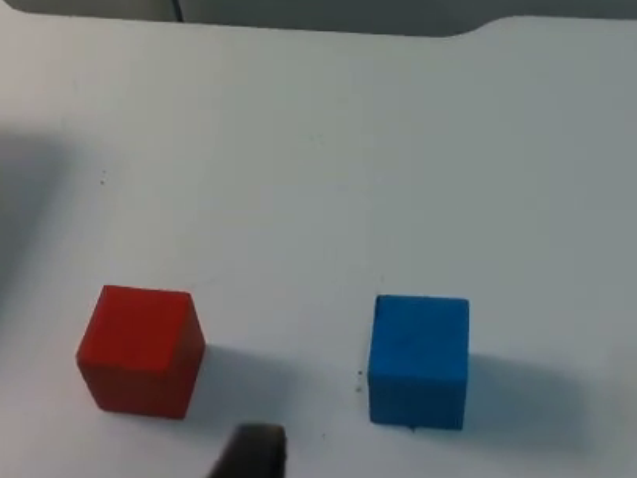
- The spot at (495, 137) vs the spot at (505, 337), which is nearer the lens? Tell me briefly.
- The spot at (505, 337), it seems.
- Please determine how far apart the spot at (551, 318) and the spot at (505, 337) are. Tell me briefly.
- 1.2 in
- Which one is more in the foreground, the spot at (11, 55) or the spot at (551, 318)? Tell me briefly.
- It looks like the spot at (551, 318) is nearer.
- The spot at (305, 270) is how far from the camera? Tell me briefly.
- It's 22.8 in away.
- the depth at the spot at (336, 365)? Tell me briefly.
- The spot at (336, 365) sits about 21.0 in away.
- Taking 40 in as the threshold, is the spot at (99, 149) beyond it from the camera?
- No
